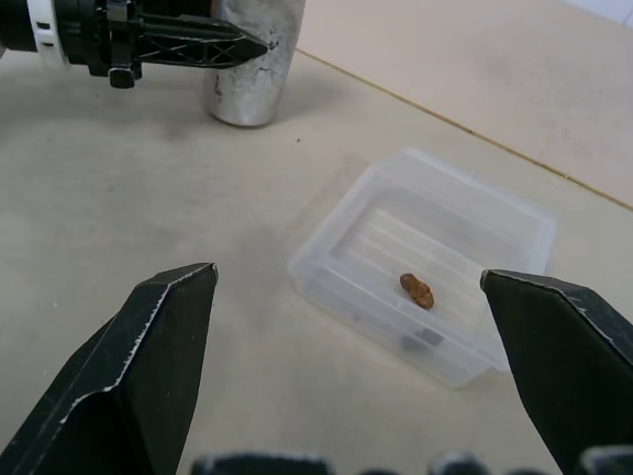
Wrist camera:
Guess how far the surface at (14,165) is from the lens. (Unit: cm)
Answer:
23.5 centimetres
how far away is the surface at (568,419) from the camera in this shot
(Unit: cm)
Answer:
7.3 centimetres
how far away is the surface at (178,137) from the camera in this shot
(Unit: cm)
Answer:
27.6 centimetres
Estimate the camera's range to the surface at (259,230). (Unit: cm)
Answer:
24.3 centimetres
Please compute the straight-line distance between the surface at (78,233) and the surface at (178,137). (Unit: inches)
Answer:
3.6 inches
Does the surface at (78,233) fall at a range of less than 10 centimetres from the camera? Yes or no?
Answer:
no
